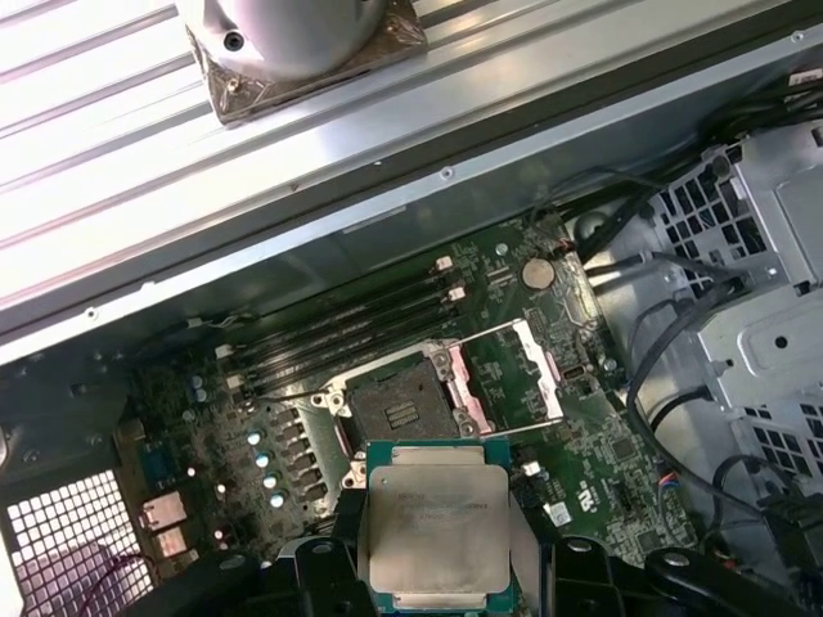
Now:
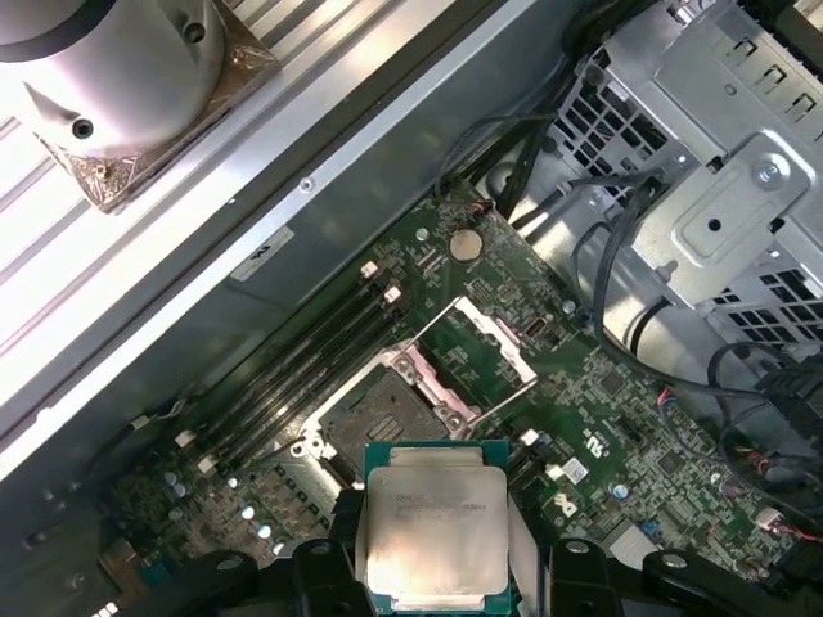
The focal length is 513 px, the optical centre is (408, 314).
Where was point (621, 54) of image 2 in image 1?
[754, 157]
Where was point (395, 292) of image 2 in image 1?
[460, 292]
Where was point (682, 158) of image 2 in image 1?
[772, 271]
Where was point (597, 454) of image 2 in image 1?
[585, 507]
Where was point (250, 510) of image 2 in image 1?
[255, 437]
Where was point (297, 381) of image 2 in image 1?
[340, 338]
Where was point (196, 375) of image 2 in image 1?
[252, 300]
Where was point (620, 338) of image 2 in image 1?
[645, 411]
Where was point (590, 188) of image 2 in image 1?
[669, 265]
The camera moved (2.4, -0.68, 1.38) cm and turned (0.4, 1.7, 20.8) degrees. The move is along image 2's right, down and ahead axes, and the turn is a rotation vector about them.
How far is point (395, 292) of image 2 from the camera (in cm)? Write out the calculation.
Match in image 1: (460, 292)
Lens distortion: small
Corrected for the turn = (460, 292) rotated by (-0.4, -1.7, -20.8) degrees = (434, 281)
Shift in x = 434 - 395 = 39 px
Pixels from centre = 434 - 408 = 26 px
Depth = (focal length * move right - pixels from centre * move ahead) / shift = (513 * 2.4 - 26 * 1.38) / 39 = (1231.2 - 35.88) / 39 = 1195.32 / 39 = 30.6 cm
